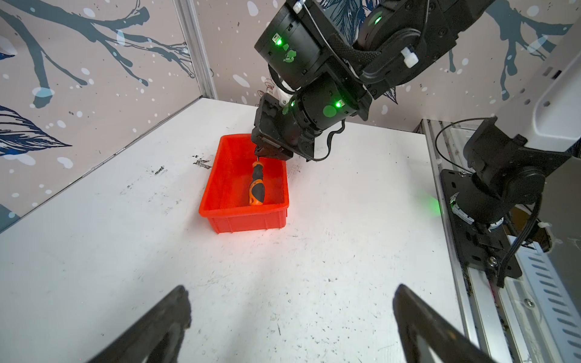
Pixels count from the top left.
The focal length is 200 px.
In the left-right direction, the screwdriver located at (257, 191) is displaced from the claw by 2 in to the left.
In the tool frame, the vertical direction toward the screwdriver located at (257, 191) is down.
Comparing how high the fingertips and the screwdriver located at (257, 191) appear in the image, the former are lower.
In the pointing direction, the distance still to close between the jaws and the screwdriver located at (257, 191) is 9 in.
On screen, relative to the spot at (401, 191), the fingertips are lower.
